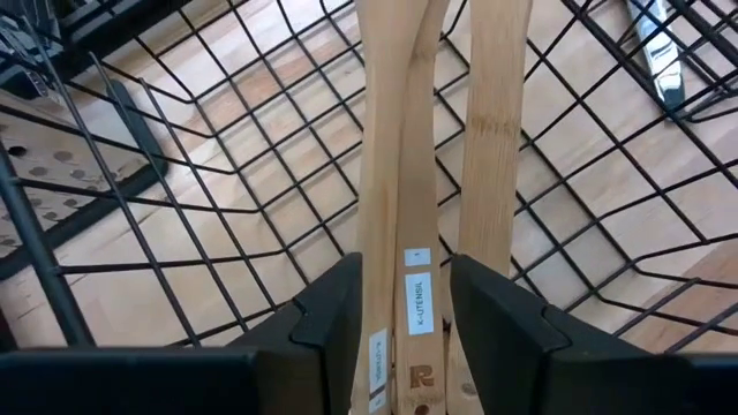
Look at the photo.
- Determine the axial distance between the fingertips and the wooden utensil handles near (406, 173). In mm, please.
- 58 millimetres.
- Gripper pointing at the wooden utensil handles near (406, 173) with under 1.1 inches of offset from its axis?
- Yes.
